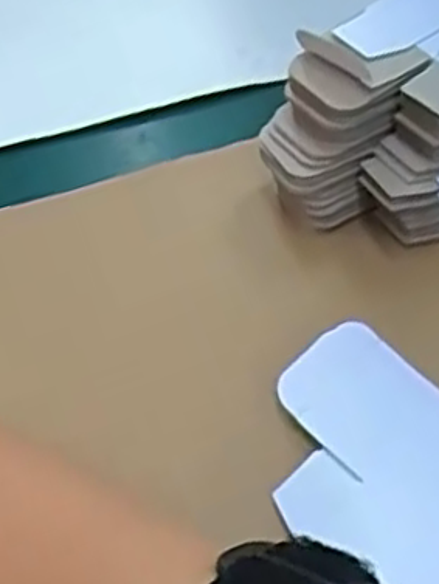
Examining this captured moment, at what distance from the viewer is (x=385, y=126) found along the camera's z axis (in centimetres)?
39.0

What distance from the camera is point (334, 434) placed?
1.159 ft

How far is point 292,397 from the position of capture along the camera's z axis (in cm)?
35.7

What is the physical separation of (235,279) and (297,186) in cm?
4.9

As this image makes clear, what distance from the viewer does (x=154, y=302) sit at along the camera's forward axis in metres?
0.42

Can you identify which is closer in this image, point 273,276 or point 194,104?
point 273,276

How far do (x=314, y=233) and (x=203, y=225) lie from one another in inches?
1.97

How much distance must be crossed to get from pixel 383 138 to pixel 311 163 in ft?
0.11

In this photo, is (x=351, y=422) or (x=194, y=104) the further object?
(x=194, y=104)

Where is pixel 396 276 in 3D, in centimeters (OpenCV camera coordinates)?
(7.5, -0.7, 41.3)

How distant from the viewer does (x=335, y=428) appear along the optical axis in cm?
35.4

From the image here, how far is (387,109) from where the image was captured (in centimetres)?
38.3

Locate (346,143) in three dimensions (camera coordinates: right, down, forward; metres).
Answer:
(0.052, -0.061, 0.393)

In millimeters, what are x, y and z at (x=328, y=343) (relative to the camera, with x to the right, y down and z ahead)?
(41, 19, 370)

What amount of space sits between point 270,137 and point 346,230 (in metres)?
0.05

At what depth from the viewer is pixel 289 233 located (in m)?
0.42

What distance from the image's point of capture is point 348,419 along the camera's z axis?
35.6cm

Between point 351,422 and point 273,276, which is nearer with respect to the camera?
point 351,422

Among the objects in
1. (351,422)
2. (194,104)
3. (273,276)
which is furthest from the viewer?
(194,104)

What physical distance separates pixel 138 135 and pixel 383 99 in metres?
0.14

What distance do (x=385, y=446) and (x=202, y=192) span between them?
14.7 cm

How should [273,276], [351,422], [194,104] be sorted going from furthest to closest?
[194,104]
[273,276]
[351,422]

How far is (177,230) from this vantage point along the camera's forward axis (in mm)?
436
